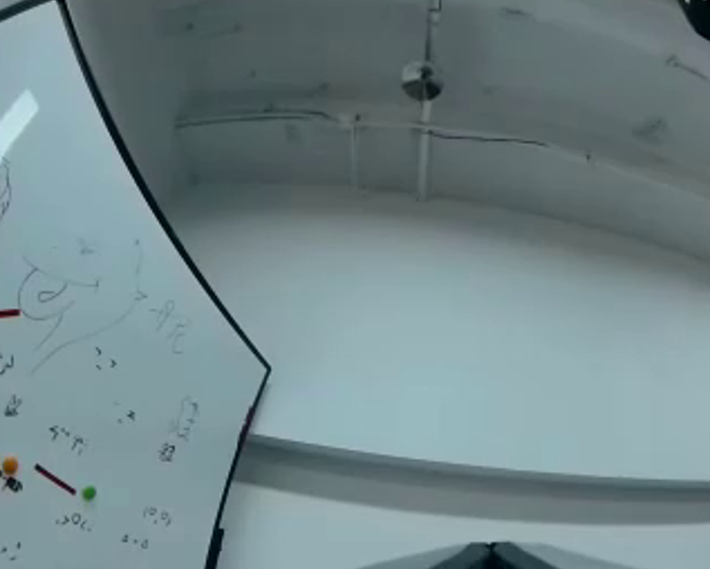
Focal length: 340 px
**Quick one: depth of the spot at pixel 449,57? Measure in meters.**
I'd estimate 1.73 m.

**Depth ordering question: the spot at pixel 408,388 in front of the spot at pixel 527,285 relative to the camera? Reply YES or NO.**
YES.

**camera to the spot at pixel 361,272 distance pls
Measure in meters.**
The camera is 1.65 m from the spot at pixel 361,272.

**How far away from the viewer does the spot at pixel 599,388 sit? Measure in meters.**
I'd say 1.02 m.

